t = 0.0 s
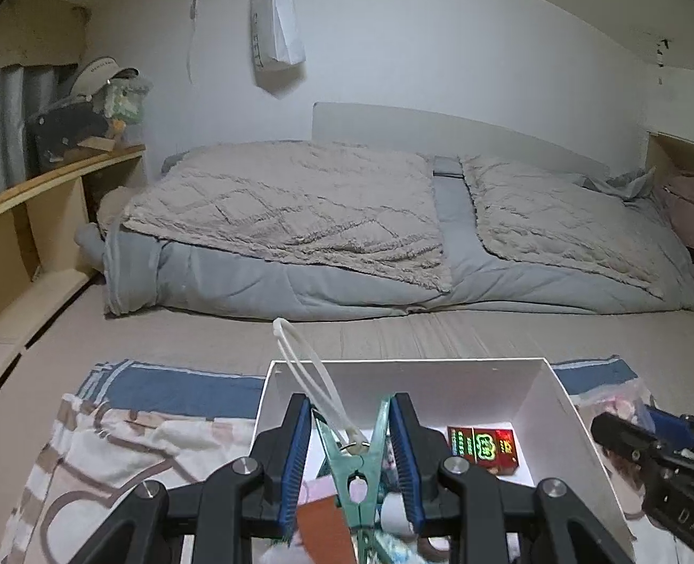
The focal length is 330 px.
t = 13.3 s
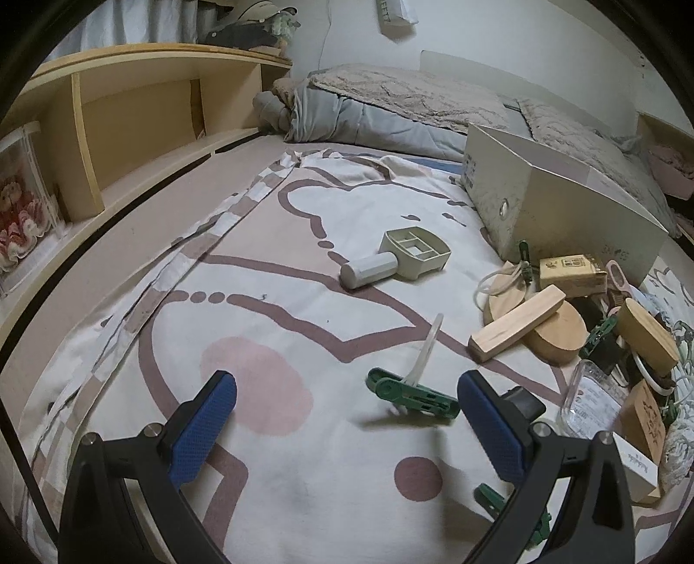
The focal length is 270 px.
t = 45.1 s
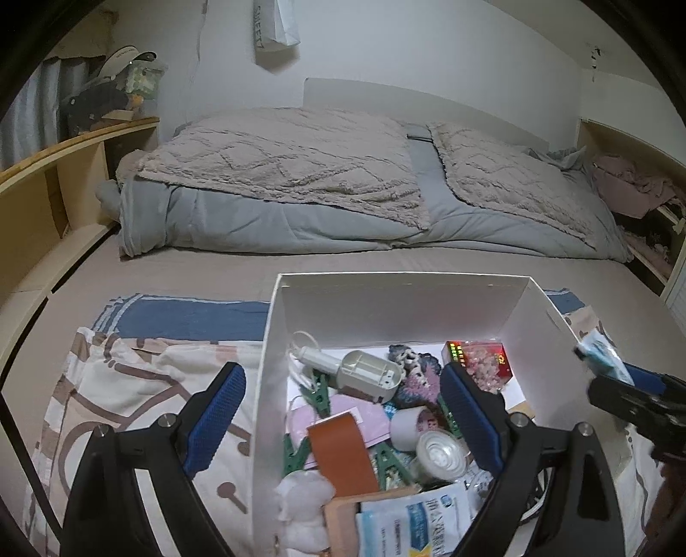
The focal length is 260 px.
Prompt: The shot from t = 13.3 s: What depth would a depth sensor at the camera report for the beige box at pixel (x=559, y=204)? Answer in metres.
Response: Around 0.194 m.

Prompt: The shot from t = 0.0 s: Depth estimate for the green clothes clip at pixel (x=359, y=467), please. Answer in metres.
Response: Roughly 0.098 m from the viewpoint.

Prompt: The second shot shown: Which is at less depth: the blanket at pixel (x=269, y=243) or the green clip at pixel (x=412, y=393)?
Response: The green clip is in front.

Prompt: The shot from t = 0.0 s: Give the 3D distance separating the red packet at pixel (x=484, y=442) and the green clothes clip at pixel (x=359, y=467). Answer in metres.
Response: Roughly 0.301 m.

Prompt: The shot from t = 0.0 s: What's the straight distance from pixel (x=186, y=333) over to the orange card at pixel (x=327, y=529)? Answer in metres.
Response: I'd say 0.438 m.

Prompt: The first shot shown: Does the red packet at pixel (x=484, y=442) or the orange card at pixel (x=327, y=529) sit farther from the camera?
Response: The red packet.

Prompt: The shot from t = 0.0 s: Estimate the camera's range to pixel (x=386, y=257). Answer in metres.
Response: That's 0.643 m.

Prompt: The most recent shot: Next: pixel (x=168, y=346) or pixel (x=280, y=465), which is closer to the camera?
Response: That's pixel (x=280, y=465).

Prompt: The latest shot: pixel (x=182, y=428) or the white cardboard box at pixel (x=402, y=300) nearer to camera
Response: It's pixel (x=182, y=428).

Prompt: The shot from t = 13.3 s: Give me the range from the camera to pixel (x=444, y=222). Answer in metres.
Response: It's roughly 0.308 m from the lens.

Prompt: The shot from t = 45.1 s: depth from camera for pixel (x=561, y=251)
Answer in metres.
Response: Approximately 0.629 m.

